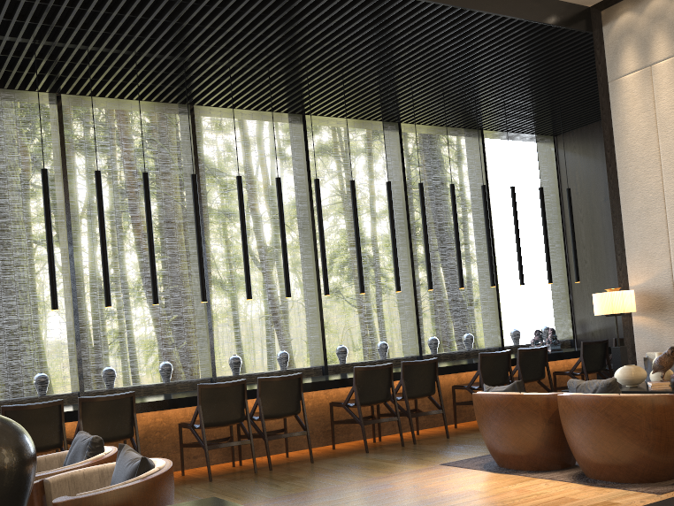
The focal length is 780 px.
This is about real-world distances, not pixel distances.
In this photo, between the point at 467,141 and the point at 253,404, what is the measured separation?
5.87 meters

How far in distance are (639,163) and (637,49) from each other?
3.49 ft

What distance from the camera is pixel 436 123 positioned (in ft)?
35.9

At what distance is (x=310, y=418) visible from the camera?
8.02 metres

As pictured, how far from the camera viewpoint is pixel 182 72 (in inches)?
318

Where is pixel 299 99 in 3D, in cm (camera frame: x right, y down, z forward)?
(-44, -179, 934)

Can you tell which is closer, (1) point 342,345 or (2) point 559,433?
(2) point 559,433

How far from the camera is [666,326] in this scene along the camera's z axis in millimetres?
7386

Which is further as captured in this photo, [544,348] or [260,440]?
[544,348]

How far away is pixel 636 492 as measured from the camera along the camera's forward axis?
477cm

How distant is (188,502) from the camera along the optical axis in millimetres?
2919

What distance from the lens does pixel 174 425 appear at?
7220 millimetres

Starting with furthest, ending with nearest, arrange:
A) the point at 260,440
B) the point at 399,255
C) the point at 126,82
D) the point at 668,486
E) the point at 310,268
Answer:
1. the point at 399,255
2. the point at 310,268
3. the point at 126,82
4. the point at 260,440
5. the point at 668,486

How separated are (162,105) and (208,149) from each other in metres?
0.70

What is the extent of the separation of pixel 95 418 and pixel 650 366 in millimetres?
4717

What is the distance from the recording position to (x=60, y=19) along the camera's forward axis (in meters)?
7.11

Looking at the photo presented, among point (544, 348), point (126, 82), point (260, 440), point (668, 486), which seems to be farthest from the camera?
point (544, 348)

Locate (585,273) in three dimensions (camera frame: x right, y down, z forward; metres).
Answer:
(3.73, 0.32, 11.89)

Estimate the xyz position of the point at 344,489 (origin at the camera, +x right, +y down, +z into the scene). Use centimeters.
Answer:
(6, 173, 561)

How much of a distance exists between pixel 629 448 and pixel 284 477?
276 cm

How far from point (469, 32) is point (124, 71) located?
343 cm

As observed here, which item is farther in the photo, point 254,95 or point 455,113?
point 455,113

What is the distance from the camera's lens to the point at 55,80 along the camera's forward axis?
312 inches
